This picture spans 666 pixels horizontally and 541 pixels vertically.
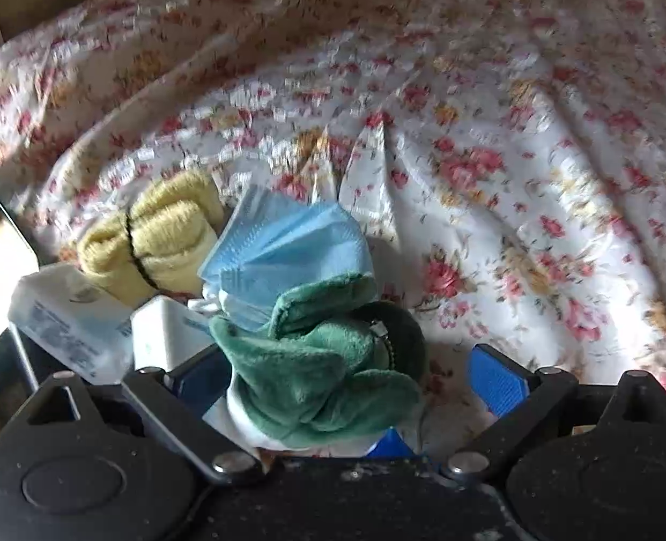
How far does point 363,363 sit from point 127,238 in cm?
14.9

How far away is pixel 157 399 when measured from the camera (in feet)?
0.245

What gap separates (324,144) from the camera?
273 millimetres

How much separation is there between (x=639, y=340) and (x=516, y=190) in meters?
0.125

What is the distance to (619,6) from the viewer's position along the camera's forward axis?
401 millimetres

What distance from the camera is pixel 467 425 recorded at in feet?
0.542

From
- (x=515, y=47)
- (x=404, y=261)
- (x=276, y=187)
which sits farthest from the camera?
(x=515, y=47)

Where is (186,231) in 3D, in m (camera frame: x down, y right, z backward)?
(-0.020, -0.077, -0.199)

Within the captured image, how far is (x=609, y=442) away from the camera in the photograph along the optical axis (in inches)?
2.10

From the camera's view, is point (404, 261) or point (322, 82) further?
point (322, 82)

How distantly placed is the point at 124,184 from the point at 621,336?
1.155 ft

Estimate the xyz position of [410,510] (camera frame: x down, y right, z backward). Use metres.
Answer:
(0.035, 0.011, -0.049)

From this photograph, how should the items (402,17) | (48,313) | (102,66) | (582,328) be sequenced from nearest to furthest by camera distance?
(48,313) → (582,328) → (102,66) → (402,17)

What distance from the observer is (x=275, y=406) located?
0.131 meters

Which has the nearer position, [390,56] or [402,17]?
[390,56]

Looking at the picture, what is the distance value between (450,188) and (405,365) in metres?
0.130

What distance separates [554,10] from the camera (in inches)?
16.57

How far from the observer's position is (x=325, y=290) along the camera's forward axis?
0.488 feet

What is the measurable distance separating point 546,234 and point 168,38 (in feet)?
1.272

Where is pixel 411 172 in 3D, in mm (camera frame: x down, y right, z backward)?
(-63, 51, -251)

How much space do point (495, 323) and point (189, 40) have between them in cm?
39.0

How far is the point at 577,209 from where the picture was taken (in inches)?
8.43
